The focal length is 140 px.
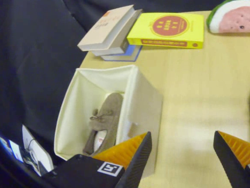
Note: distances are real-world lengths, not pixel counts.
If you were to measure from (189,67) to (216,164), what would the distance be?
0.32m

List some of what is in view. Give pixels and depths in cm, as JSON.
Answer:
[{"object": "tabletop", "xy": [207, 87], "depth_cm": 31.7}]

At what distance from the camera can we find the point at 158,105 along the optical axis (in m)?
0.34

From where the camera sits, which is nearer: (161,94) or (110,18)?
(161,94)

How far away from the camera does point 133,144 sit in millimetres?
130

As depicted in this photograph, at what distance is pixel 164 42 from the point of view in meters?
0.42

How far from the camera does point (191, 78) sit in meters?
0.35

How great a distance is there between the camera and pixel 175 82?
37.4 centimetres

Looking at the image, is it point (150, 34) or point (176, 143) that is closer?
point (176, 143)

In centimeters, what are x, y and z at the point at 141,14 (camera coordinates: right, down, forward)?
(4.1, -41.3, 54.2)

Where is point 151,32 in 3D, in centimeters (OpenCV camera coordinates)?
(7.8, -24.6, 43.7)

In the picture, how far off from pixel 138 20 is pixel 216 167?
61.9 cm

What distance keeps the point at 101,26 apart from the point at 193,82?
0.47 metres

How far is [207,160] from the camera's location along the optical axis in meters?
0.24

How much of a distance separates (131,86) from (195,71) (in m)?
0.23

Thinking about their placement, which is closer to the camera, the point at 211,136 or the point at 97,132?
the point at 211,136

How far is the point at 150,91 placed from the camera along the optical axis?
11.69 inches

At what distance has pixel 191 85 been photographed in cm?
34.4
